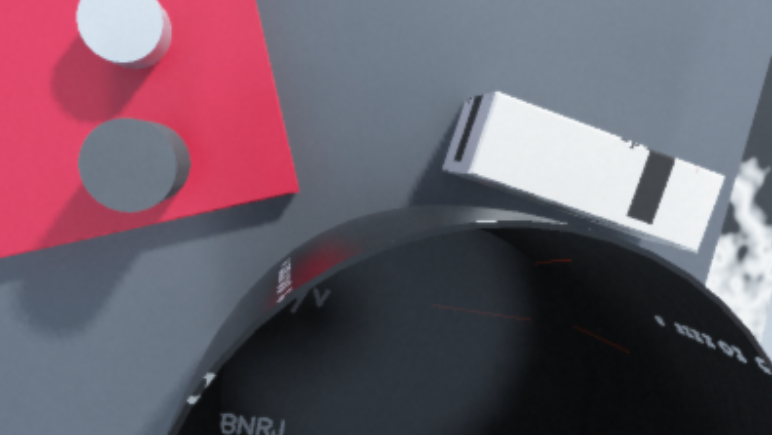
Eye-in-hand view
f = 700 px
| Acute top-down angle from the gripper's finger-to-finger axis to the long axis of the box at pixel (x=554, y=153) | 20° |
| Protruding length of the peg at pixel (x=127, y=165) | 2.9 centimeters |
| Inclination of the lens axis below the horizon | 79° |
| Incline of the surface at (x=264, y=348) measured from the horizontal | 0° |
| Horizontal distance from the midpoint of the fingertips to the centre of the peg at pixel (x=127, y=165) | 8.1 centimeters |
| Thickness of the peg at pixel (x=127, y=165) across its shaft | 2.3 centimeters |
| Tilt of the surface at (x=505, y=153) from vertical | 90° |
